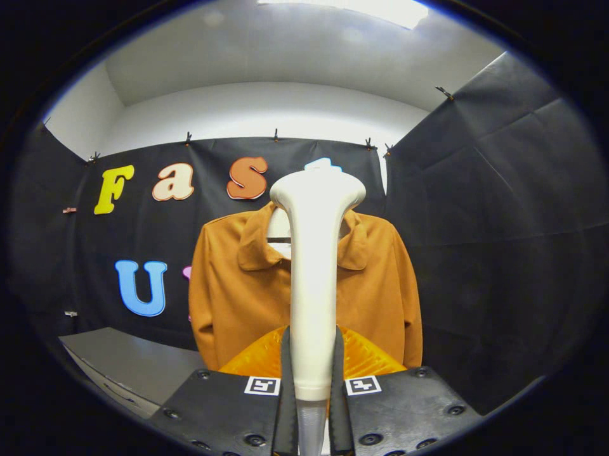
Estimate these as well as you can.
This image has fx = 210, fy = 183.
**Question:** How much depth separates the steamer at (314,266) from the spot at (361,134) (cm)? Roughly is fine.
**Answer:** 111

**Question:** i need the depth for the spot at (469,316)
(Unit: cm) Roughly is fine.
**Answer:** 45

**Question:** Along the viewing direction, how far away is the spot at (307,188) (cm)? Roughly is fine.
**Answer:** 15

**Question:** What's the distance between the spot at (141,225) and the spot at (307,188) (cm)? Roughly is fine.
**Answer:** 101

